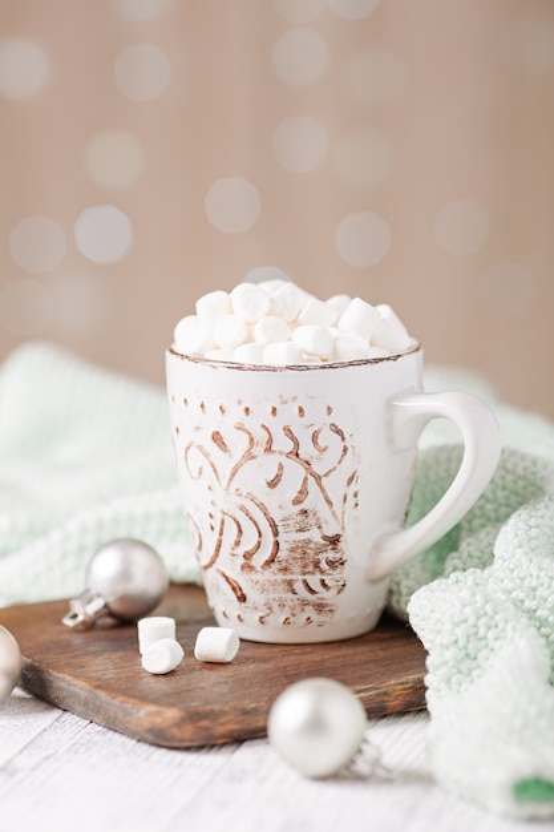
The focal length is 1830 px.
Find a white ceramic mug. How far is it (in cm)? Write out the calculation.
Location: (312, 487)
Edges: (195, 550), (477, 399)
Span in pixels = √((477 − 195)² + (550 − 399)²) = 320 px
Real span ≈ 11.4 cm
Depth = focal length × real span ÷ span in pixels = 1830 × 11.4 ÷ 320 = 65.2 cm
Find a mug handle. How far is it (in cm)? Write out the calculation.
Location: (462, 483)
Edges: (379, 580), (468, 394)
Span in pixels = √((468 − 379)² + (580 − 394)²) = 206 px
Real span ≈ 7.3 cm
Depth = focal length × real span ÷ span in pixels = 1830 × 7.3 ÷ 206 = 64.8 cm
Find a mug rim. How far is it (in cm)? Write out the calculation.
Location: (302, 368)
Edges: (166, 352), (421, 350)
Span in pixels = √((421 − 166)² + (352 − 350)²) = 255 px
Real span ≈ 9.3 cm
Depth = focal length × real span ÷ span in pixels = 1830 × 9.3 ÷ 255 = 66.7 cm
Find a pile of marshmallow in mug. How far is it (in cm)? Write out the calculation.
Location: (287, 326)
Edges: (178, 323), (407, 331)
Span in pixels = √((407 − 178)² + (331 − 323)²) = 229 px
Real span ≈ 8.2 cm
Depth = focal length × real span ÷ span in pixels = 1830 × 8.2 ÷ 229 = 65.5 cm
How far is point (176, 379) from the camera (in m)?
0.661
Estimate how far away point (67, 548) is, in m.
0.763
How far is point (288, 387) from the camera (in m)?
0.635
